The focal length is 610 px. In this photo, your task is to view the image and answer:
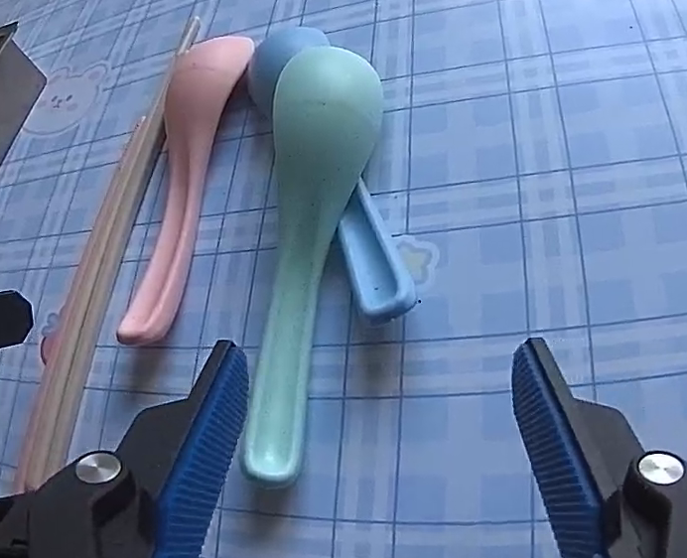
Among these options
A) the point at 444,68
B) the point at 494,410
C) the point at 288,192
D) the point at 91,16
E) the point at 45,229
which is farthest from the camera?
the point at 91,16

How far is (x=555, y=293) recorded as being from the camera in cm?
16.0

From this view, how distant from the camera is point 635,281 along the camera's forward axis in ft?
0.499

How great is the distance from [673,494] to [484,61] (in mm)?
171

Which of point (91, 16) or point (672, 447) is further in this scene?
point (91, 16)

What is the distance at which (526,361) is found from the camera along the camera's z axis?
0.353 feet

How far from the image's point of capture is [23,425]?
0.680 feet

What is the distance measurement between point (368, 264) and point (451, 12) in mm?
115

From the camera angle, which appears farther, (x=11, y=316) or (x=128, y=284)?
(x=128, y=284)

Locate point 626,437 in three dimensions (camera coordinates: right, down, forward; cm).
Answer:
(4.3, 2.6, 8.6)

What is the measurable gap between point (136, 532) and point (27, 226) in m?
0.226

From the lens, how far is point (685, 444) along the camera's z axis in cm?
13.0

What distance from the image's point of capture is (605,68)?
0.184m

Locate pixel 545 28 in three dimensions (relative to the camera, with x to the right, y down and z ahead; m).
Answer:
(0.074, -0.090, 0.200)

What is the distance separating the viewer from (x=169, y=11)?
29.5 centimetres

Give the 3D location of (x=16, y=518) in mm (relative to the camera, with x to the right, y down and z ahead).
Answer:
(-47, 36, 75)

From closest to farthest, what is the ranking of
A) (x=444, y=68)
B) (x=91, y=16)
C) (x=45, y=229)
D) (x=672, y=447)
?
(x=672, y=447) < (x=444, y=68) < (x=45, y=229) < (x=91, y=16)

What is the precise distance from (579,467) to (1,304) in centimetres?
18.3

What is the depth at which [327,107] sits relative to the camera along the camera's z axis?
0.182 metres

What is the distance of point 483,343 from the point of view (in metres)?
0.161

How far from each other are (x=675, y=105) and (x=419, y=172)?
0.087m

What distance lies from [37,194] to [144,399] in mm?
134

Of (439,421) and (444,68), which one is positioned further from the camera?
(444,68)
